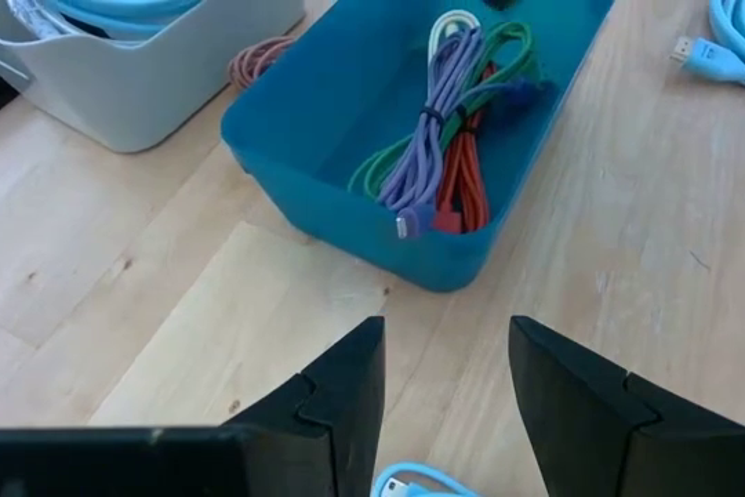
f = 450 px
Distance from the fingertips to the blue bin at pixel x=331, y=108: 17.5 cm.
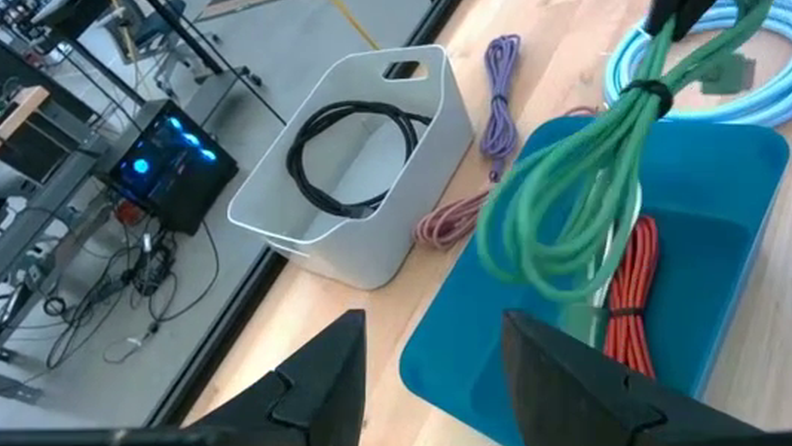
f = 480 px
Distance from the fingertips to the blue bin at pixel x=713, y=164: 22.0 cm.
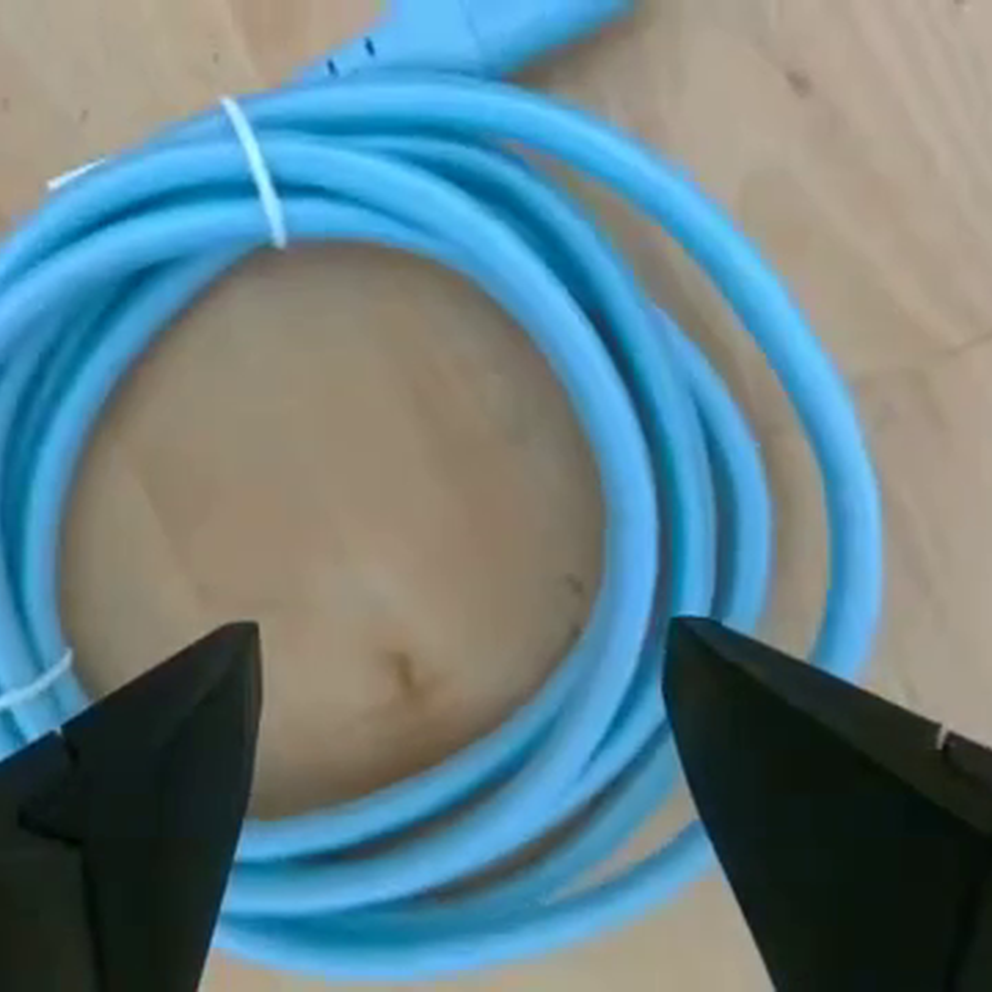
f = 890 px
Distance from the fingertips to the plug: 8.3 cm.
